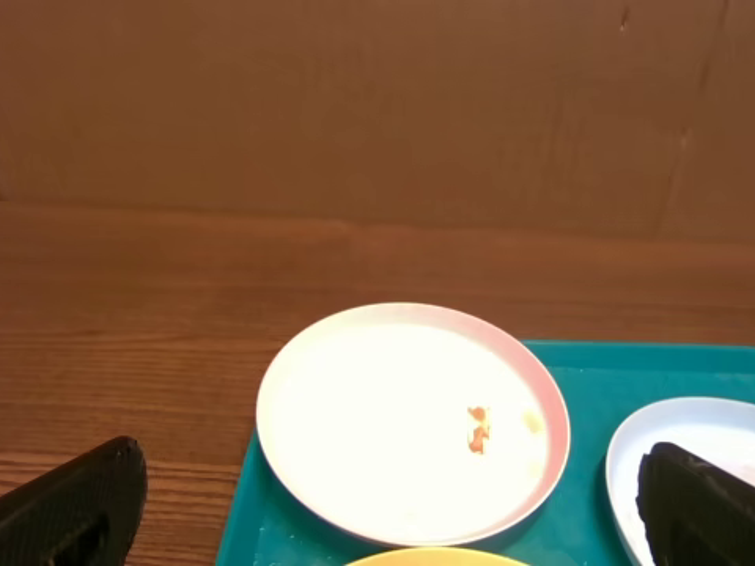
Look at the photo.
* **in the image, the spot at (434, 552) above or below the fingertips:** below
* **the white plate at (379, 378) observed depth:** 352 millimeters
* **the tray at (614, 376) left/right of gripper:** right
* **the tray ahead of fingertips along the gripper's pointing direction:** 245 millimeters
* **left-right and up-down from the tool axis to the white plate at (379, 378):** left 10 millimeters; down 140 millimeters
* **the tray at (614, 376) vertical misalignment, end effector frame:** down 160 millimeters
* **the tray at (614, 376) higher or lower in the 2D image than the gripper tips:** higher
